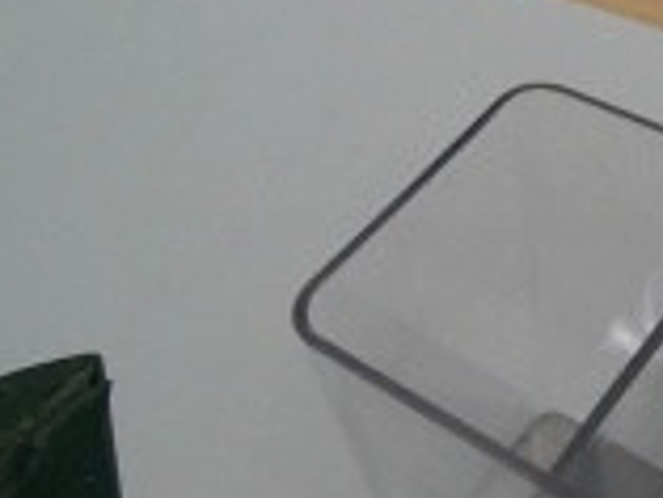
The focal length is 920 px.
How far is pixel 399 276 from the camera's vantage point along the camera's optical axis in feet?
0.46

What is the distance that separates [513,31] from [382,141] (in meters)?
0.07

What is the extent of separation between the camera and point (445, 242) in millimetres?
147

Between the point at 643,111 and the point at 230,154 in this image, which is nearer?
the point at 643,111

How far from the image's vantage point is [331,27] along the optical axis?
0.35 m

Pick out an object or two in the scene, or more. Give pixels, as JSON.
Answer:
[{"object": "clear holder", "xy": [424, 381]}]

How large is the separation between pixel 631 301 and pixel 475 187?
45mm

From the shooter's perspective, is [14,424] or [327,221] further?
[327,221]

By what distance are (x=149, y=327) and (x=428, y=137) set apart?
0.11 meters

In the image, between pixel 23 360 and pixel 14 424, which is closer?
pixel 14 424

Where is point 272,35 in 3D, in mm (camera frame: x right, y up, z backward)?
(-20, 77, -354)

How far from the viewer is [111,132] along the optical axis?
335 millimetres

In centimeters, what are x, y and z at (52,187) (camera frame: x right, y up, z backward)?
(-8.9, 1.9, -32.1)

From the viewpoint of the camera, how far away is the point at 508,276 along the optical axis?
0.549 feet

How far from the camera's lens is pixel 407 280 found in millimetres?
144

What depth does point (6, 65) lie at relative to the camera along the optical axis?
1.226 ft

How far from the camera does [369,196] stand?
0.946 ft
